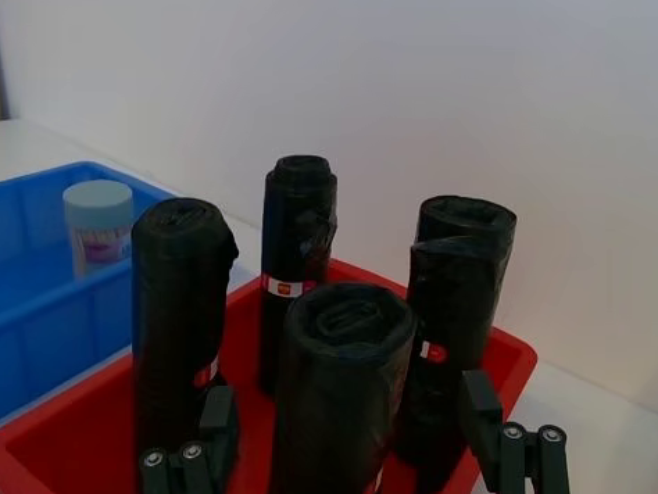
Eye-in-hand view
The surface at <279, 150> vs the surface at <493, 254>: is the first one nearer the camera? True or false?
false
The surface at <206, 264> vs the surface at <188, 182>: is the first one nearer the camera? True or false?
true
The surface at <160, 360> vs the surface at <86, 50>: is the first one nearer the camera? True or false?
true
